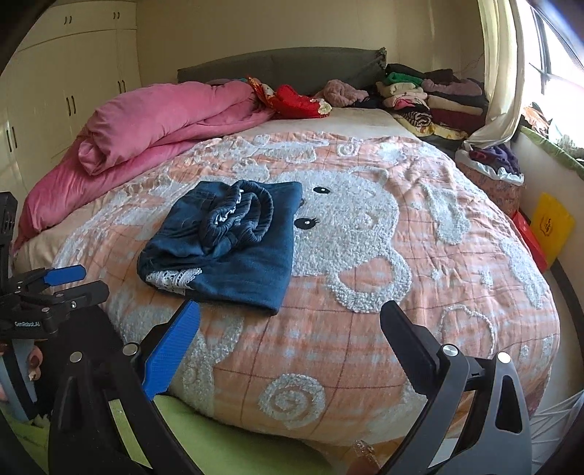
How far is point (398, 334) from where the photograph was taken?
0.269ft

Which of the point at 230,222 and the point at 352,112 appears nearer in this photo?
the point at 230,222

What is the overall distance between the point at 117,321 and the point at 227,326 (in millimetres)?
182

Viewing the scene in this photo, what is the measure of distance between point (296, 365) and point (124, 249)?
32.9 centimetres

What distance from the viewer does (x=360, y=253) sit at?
0.266 metres

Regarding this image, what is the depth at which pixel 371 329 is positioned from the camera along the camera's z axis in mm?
194

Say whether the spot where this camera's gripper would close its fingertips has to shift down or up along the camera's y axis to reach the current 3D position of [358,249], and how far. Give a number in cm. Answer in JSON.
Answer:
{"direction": "up", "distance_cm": 2.5}

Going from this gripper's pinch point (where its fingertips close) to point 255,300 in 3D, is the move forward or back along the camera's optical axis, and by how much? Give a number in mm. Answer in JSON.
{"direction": "forward", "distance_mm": 77}

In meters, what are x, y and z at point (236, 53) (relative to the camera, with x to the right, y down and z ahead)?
(-0.562, -1.973, 1.710)

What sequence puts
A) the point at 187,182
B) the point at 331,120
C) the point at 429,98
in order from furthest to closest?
1. the point at 429,98
2. the point at 331,120
3. the point at 187,182

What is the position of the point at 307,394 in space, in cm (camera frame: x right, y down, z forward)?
(1.7, 14.2, 17.2)

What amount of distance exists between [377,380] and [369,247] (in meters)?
0.162

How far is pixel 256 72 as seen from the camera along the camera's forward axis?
1.684 meters

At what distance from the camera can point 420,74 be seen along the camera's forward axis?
119.7 cm

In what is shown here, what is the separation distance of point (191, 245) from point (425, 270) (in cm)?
27.4

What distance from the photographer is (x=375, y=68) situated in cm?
151.0

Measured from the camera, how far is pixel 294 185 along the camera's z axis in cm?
34.1

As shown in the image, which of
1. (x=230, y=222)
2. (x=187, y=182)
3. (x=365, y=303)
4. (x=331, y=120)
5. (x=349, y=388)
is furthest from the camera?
(x=331, y=120)

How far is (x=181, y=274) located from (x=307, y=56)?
221.1 cm

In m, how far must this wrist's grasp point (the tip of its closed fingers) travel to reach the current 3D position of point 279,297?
0.088

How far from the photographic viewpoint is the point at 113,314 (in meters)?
0.238

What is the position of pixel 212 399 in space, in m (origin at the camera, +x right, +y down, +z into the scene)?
(-0.082, 0.171, 0.186)

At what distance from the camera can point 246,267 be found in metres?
0.242

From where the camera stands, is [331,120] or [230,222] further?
[331,120]

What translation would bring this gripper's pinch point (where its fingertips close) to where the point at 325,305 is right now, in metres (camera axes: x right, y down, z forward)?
(0.035, 0.029, 0.090)

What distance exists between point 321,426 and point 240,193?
288 millimetres
